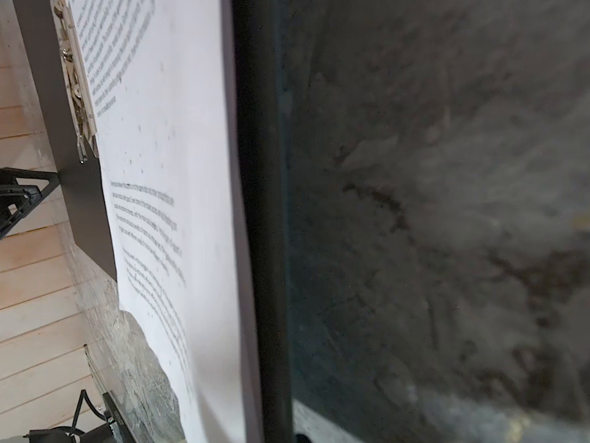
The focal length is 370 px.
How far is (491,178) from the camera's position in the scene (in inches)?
2.84

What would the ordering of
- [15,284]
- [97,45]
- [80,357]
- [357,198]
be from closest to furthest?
[357,198] < [97,45] < [15,284] < [80,357]

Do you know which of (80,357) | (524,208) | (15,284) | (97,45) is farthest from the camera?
(80,357)

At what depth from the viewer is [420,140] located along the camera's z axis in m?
0.079

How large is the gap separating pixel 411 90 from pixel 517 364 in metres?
0.050

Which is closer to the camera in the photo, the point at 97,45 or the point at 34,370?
the point at 97,45

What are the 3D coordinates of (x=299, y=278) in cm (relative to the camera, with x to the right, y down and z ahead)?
(0.0, 1.6, 11.4)

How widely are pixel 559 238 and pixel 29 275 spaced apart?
0.863m

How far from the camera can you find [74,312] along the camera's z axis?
73.5cm

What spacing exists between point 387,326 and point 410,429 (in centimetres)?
2.5

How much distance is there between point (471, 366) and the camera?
82 millimetres

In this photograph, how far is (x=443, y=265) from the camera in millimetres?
81

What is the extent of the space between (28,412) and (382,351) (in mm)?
913

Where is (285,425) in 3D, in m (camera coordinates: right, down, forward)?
(-0.003, 0.047, 0.089)

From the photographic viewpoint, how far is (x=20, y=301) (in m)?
0.659

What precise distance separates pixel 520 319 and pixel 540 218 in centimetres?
1.7

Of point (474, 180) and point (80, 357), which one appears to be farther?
point (80, 357)

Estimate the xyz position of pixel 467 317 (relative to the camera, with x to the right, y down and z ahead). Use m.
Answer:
(0.032, 0.018, 0.080)

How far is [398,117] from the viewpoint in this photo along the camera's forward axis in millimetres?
81

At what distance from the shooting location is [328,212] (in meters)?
0.100

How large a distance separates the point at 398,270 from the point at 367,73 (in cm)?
4.0

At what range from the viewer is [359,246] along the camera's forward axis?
95mm
